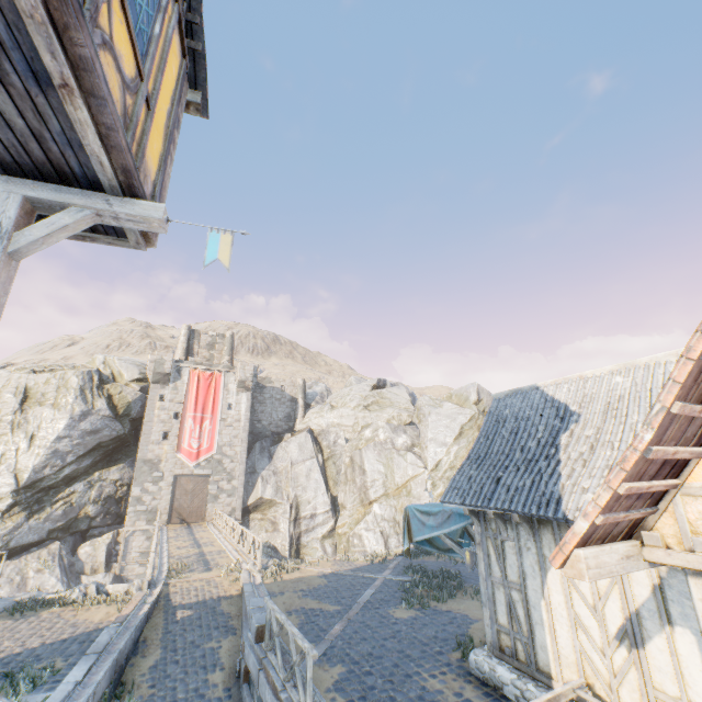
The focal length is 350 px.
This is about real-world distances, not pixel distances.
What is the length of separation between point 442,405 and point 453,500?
2664 centimetres

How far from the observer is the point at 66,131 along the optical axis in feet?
9.79

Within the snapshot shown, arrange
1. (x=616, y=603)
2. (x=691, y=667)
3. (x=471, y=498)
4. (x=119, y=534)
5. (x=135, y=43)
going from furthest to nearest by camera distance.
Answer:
(x=119, y=534) → (x=471, y=498) → (x=616, y=603) → (x=691, y=667) → (x=135, y=43)

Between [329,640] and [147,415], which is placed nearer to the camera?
[329,640]

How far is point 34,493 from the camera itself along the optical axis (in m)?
26.1

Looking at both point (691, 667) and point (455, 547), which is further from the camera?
point (455, 547)

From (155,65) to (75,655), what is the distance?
12416 millimetres

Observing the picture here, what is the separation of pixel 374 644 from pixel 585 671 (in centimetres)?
493

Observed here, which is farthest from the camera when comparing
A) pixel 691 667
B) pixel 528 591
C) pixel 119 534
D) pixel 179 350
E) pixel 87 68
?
pixel 179 350

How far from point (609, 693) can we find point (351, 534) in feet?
87.0

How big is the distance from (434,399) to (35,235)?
3600cm

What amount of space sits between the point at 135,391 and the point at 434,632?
107 ft

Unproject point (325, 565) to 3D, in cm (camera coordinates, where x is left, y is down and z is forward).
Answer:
(122, 1017, 1664)

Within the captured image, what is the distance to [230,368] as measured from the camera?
35.5 metres

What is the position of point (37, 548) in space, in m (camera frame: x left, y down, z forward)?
(22.85, 14.45, 25.61)

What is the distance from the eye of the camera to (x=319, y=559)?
673 inches

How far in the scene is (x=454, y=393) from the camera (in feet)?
120

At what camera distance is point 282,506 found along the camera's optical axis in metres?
32.8

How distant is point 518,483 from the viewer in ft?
25.0

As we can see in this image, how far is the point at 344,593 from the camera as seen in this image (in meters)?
12.7

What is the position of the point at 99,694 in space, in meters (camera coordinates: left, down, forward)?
(5.31, 7.26, 7.41)

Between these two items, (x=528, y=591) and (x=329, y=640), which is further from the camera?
(x=329, y=640)

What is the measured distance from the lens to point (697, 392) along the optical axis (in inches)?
109
